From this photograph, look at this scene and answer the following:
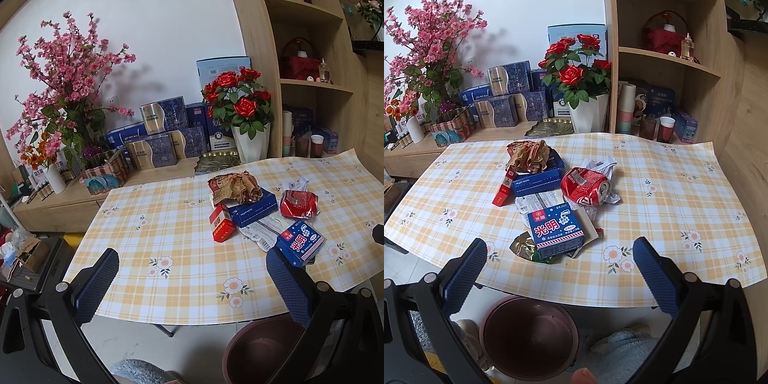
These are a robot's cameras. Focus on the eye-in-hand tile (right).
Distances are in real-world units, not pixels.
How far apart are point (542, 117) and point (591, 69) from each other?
396mm

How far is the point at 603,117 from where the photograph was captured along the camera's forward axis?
67.8 cm

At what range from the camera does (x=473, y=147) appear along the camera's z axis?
670mm

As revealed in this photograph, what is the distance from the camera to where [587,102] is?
597 millimetres

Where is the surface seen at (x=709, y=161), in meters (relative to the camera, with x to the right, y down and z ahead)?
(0.545, -0.119, 0.583)

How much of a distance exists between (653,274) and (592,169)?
1.257 feet

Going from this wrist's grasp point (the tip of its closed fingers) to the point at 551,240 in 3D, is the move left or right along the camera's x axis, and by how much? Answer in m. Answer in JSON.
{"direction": "left", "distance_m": 0.031}

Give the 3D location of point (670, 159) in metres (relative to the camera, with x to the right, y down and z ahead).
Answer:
(0.339, -0.113, 0.582)

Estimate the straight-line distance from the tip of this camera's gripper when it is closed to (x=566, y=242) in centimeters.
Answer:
17.9

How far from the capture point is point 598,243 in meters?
0.367

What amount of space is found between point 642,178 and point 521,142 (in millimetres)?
357

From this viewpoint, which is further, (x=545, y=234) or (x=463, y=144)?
(x=463, y=144)

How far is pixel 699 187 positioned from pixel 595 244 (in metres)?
0.389

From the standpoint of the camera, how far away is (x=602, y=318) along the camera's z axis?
25.27 inches

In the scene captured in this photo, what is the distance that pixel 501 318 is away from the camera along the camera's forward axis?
40.7cm

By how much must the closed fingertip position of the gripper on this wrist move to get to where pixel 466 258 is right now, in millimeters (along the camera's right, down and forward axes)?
(-47, 1, -51)

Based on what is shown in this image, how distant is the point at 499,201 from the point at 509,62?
2.793 feet

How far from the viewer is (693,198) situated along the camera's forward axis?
0.449 metres

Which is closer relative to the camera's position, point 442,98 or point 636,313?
point 636,313

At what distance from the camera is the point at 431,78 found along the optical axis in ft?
2.030

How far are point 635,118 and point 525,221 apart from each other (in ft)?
2.318

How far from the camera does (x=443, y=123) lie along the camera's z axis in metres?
0.681

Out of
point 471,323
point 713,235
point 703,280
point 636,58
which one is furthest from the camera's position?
point 636,58

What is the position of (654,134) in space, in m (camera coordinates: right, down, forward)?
(0.342, -0.248, 0.712)

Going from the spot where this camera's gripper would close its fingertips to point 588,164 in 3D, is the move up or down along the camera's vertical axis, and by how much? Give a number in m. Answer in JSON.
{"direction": "up", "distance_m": 0.104}

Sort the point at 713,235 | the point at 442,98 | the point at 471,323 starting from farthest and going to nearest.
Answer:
the point at 442,98
the point at 471,323
the point at 713,235

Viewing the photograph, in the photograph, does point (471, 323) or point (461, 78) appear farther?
point (461, 78)
